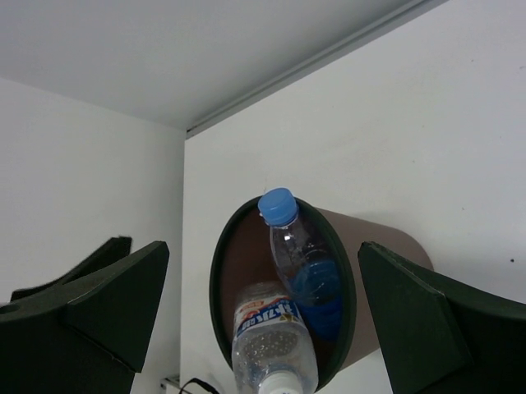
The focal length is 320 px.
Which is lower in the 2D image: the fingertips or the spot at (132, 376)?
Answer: The spot at (132, 376).
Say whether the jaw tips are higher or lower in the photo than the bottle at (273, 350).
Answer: Higher.
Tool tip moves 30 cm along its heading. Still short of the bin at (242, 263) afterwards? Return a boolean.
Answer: False
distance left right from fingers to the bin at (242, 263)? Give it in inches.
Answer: Left: 1.2 in.
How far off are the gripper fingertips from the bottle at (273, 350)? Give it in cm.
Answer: Around 13.5 cm.
